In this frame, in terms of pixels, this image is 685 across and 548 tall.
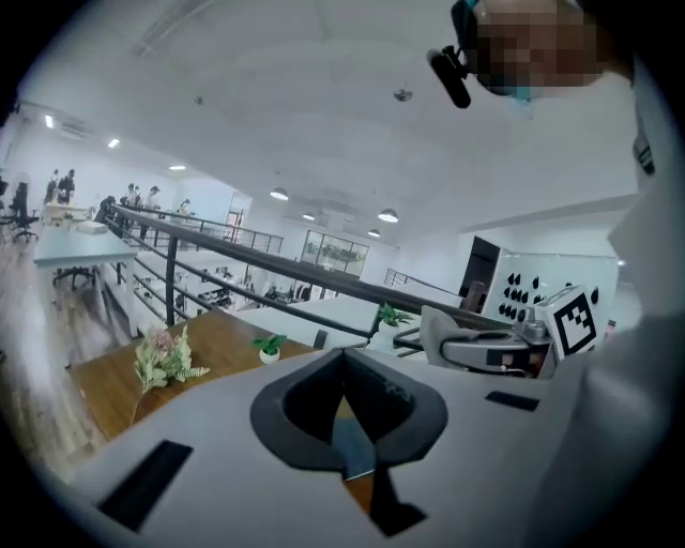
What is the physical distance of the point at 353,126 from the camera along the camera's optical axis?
2383 mm

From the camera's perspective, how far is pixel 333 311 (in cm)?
213.0

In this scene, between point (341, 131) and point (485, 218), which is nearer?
point (485, 218)

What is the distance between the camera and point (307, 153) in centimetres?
330.3

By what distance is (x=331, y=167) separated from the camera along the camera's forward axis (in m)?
3.649

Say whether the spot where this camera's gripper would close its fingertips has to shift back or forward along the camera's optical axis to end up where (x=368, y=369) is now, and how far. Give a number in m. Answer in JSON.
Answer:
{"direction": "back", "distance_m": 0.029}

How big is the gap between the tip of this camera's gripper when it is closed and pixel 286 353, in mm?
504

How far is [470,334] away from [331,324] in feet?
2.067

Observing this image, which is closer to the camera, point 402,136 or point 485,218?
point 485,218

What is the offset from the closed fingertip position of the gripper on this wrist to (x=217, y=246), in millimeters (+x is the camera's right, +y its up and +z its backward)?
(-639, 178, -608)

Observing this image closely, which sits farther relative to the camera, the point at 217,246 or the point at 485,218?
the point at 485,218

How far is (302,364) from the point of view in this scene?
0.083 meters

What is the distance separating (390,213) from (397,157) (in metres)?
1.352

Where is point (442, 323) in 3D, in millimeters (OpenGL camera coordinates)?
(132, -69, -183)

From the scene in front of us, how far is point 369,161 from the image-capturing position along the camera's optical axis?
315.8 cm

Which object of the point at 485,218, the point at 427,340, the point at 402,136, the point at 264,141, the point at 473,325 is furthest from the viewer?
the point at 264,141

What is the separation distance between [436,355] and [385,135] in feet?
11.453

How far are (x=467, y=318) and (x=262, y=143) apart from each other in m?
4.754

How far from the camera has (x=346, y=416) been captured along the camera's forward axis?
32.4 cm

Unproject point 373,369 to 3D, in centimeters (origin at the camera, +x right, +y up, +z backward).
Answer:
(1.8, -5.3, -7.8)

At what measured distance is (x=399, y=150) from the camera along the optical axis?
2.645 meters

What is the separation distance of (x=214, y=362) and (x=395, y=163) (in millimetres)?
4004

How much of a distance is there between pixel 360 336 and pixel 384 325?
33.8 cm

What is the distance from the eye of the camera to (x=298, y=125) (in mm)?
2517

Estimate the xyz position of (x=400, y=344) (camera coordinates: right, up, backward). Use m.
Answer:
(0.288, -0.348, -0.702)

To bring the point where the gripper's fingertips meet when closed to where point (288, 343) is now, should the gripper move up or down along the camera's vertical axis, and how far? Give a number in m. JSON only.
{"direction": "down", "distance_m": 0.223}

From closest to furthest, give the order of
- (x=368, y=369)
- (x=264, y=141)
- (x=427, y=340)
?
(x=368, y=369), (x=427, y=340), (x=264, y=141)
